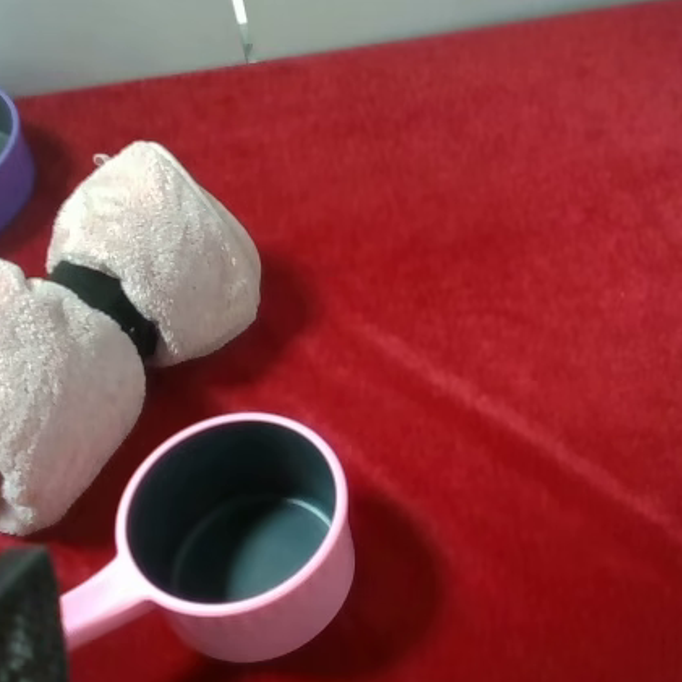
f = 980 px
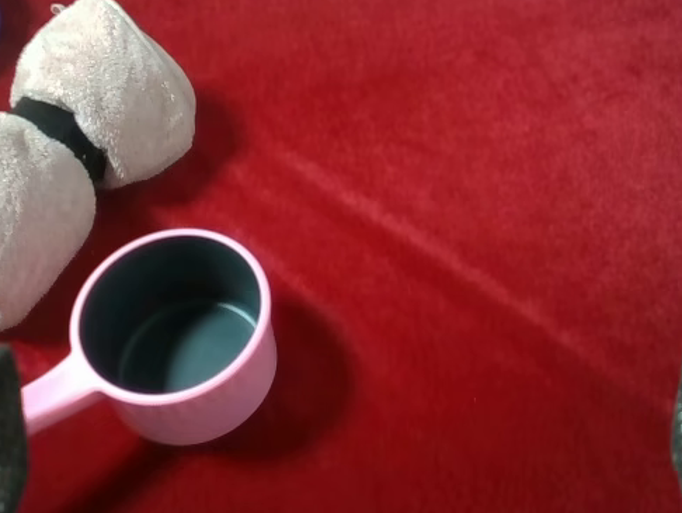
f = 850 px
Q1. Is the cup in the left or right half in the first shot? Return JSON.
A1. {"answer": "left"}

